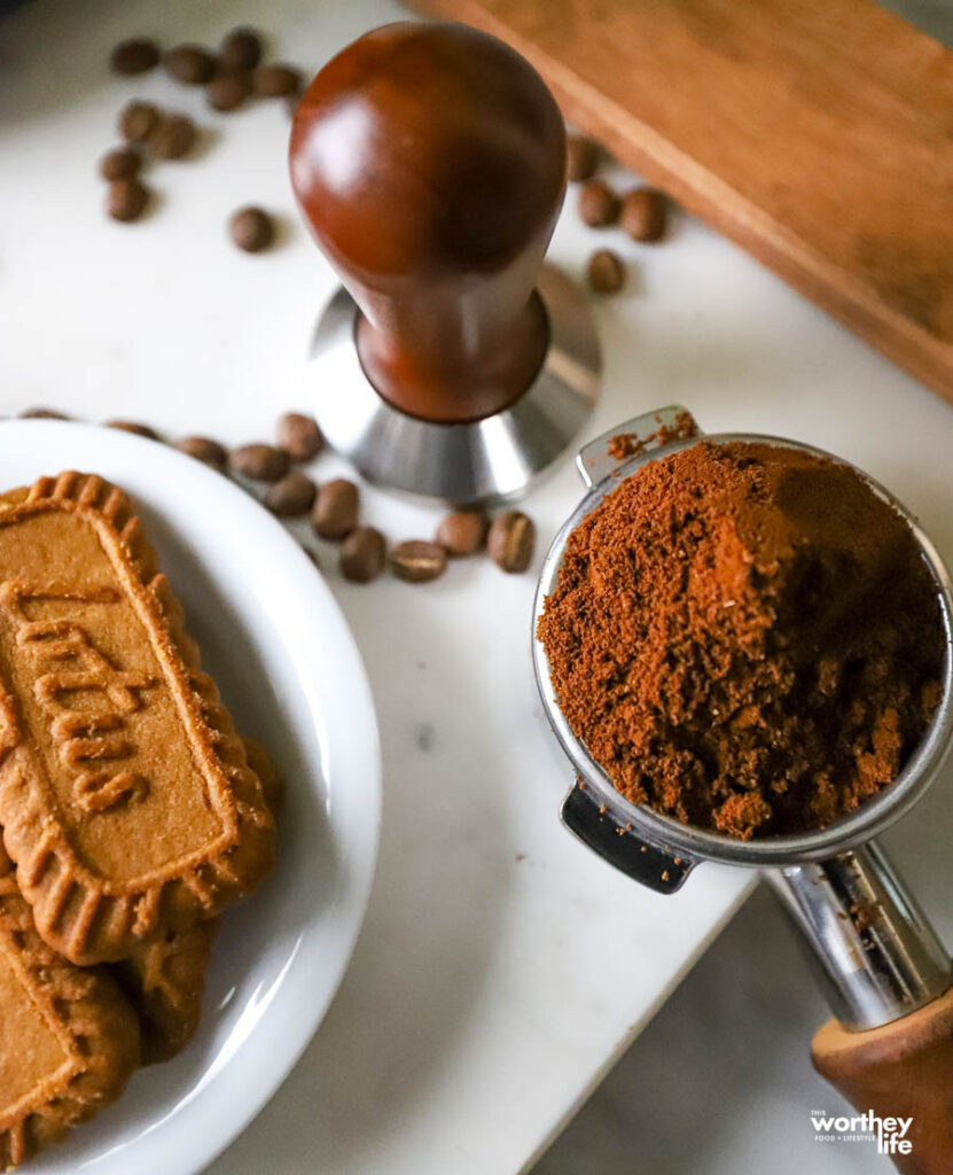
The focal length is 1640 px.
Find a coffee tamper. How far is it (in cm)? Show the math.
Pixel: (442, 263)
Opposite edges: (409, 23), (473, 499)
Size in pixels = √((473 - 409)² + (499 - 23)²) = 480 px
True size ≈ 7.7 cm
Depth = focal length · true size / size in pixels = 1640 · 7.7 / 480 = 26.3 cm
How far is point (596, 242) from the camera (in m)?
0.352
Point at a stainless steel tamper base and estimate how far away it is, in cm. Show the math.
Pixel: (459, 446)
Opposite edges: (320, 426), (598, 390)
Size in pixels = √((598 - 320)² + (426 - 390)²) = 280 px
True size ≈ 5.7 cm
Depth = focal length · true size / size in pixels = 1640 · 5.7 / 280 = 33.4 cm
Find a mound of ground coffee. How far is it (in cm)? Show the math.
Pixel: (746, 639)
Opposite edges: (580, 523), (907, 755)
Size in pixels = √((907 - 580)² + (755 - 523)²) = 401 px
True size ≈ 6.3 cm
Depth = focal length · true size / size in pixels = 1640 · 6.3 / 401 = 25.8 cm
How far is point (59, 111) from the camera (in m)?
0.366
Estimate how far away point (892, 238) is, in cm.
32.8
